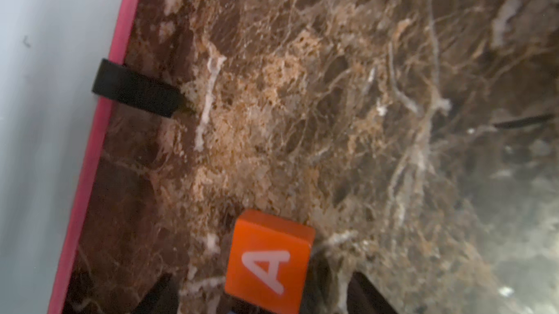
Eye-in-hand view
How far the fingers are from the block seen at (272, 242)? Answer in centimetres.
1.5 cm
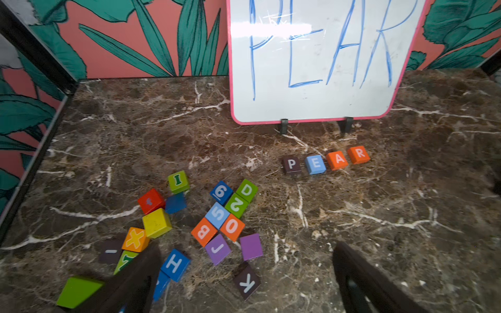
How far the fingers are from the cube seen at (176, 263)? Answer in centimetres.
21.2 cm
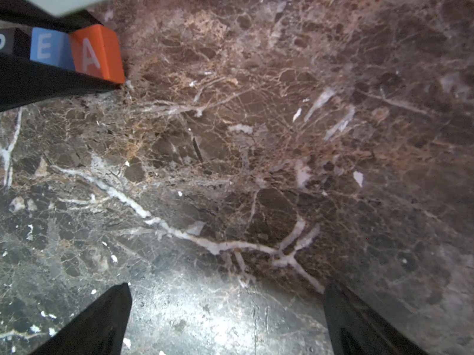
How far the fingers are from the block seen at (94, 46)? Answer in centimetres.
16.2 cm
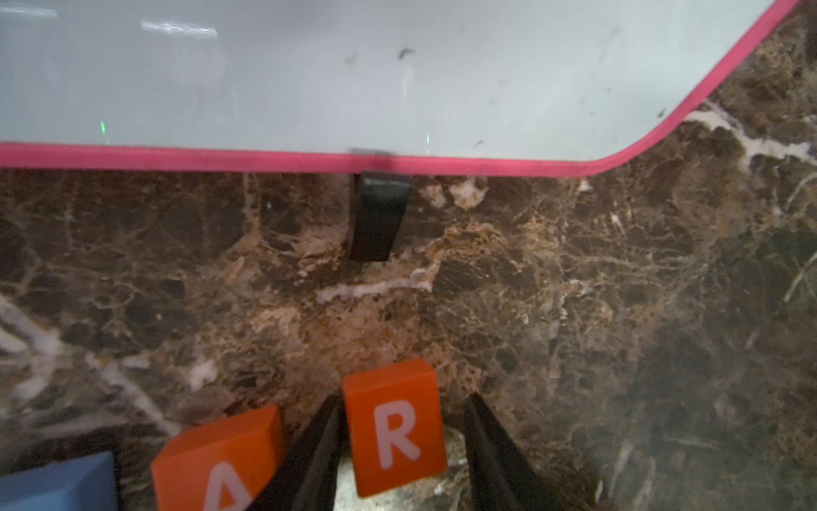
How far the fingers are from the pink-rimmed whiteboard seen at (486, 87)? Answer in centimetres.
9.4 cm
